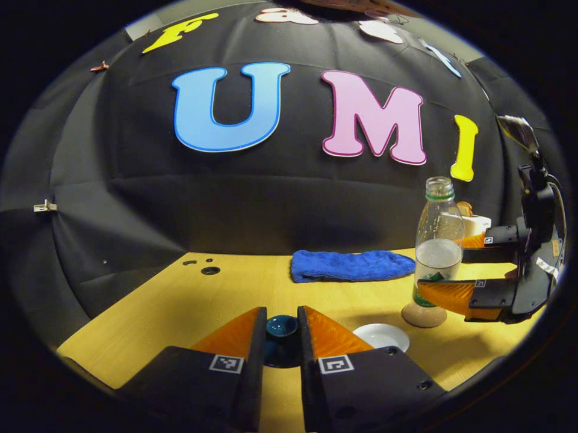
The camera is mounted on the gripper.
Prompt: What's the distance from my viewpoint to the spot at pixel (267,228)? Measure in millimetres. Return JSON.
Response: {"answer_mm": 494}

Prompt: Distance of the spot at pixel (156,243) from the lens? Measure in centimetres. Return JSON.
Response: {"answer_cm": 46.7}

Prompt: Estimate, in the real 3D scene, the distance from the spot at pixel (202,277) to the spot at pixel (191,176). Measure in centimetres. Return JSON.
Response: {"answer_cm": 28.0}

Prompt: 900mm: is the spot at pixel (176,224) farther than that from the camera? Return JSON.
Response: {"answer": false}

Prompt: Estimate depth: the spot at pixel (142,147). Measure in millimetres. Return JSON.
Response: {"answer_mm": 363}

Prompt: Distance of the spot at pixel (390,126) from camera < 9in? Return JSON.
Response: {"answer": false}

